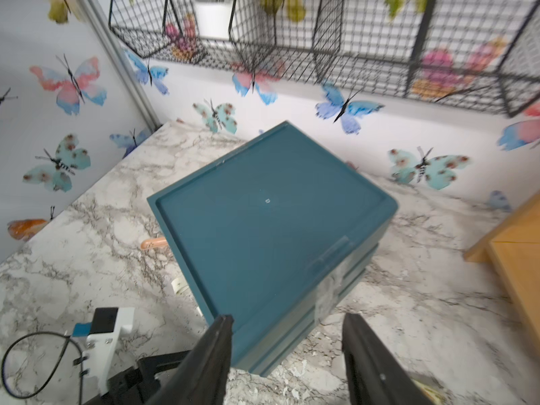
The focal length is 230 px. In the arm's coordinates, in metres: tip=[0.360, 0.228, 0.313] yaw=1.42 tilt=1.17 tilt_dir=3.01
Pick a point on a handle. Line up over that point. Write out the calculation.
Handle: pixel (157, 242)
Going straight down, the gripper lands at: (292, 386)
Gap right in the picture ≈ -0.267 m
Gap up in the picture ≈ 0.215 m
Picture right, in the arm's axes = (cos(yaw), sin(yaw)) = (cos(1.42), sin(1.42)) = (0.150, 0.989)
Picture up, in the arm's axes = (-sin(yaw), cos(yaw)) = (-0.989, 0.150)
Move = gap right * picture right + gap up * picture up = -0.267 * (0.150, 0.989) + 0.215 * (-0.989, 0.150) = (-0.253, -0.232) m
New position = tip + move = (0.360, 0.228) + (-0.253, -0.232) = (0.107, -0.004) m
Distance to move = sqrt((-0.253)^2 + (-0.232)^2) = 0.343 m
Already lined up (within 0.02 m)? 0.343 >= 0.02, so no
